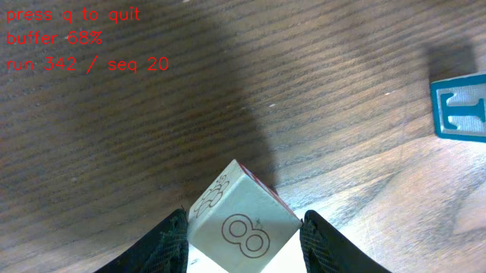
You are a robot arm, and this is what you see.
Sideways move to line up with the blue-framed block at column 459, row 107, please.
right: 10.2 centimeters
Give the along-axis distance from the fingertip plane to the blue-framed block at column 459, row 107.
3.8 centimeters
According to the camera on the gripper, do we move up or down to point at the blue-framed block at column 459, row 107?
up
